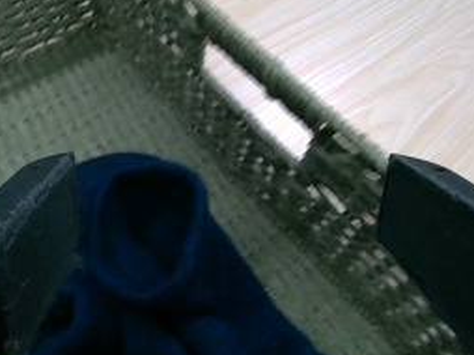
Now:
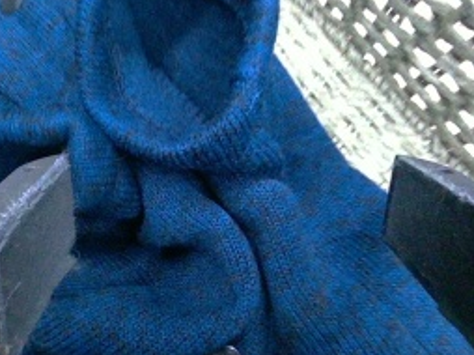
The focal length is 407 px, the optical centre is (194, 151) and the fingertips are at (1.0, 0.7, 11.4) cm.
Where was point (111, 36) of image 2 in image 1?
[108, 223]
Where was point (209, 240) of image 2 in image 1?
out of view
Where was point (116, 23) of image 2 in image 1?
[108, 218]
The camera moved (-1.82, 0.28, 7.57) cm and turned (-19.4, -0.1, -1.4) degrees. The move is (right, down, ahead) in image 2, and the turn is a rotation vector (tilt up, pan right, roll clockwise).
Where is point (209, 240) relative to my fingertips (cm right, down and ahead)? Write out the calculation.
In image 1: out of view, so can't triangulate
Depth by eye ≈ 12.0 cm
Right of the camera = (x - centre x) · depth / focal length = (209 - 194) · 12.0 / 407 = 0.4 cm
Down from the camera = (y - centre y) · depth / focal length = (240 - 151) · 12.0 / 407 = 2.6 cm
From the fingertips = (right, down, depth) - fingertips = (0.4, 2.6, 12.0) - (1.0, 0.7, 11.4) = (-0.6, 1.9, 0.6) cm
Between the fingers? no
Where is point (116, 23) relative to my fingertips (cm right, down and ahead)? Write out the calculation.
In image 1: (108, 218)
Lens distortion: small
With the camera's turn undone = (108, 218) rotated by (19.4, 0.1, 1.4) degrees = (109, 77)
Parallax in y = 77 - 23 = 54 px
Pixels from centre = 77 - 151 = -74 px
Depth = (focal length · move down - pixels from centre · move ahead) / parallax = (407 · 0.28 - (-74) · 7.57) / 54 = (113.96 - (-560.18)) / 54 = 674.14 / 54 = 12.5 cm
Right of the camera = (x - centre x) · depth / focal length = (116 - 194) · 12.5 / 407 = -2.4 cm
Down from the camera = (y - centre y) · depth / focal length = (23 - 151) · 12.5 / 407 = -3.9 cm
From the fingertips = (right, down, depth) - fingertips = (-2.4, -3.9, 12.5) - (1.0, 0.7, 11.4) = (-3.4, -4.6, 1.1) cm
Between the fingers? no
